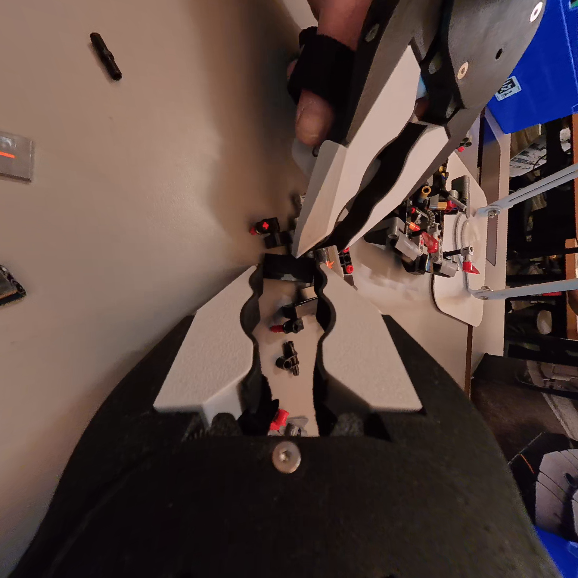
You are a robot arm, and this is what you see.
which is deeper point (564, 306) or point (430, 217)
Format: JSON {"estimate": "point (564, 306)"}
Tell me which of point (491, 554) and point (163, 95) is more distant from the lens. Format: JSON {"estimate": "point (163, 95)"}
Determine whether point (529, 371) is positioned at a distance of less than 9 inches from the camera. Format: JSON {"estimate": false}
